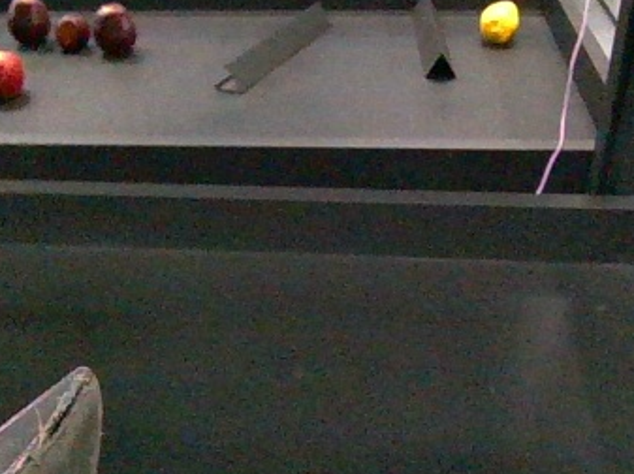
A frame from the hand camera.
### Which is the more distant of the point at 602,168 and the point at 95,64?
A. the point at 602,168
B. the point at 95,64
B. the point at 95,64

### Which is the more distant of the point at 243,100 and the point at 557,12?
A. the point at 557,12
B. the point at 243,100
A. the point at 557,12

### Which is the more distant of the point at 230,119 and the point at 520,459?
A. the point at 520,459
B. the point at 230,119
B. the point at 230,119

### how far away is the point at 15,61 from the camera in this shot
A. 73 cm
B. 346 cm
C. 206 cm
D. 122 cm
D. 122 cm

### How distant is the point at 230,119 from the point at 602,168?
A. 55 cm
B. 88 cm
A. 55 cm

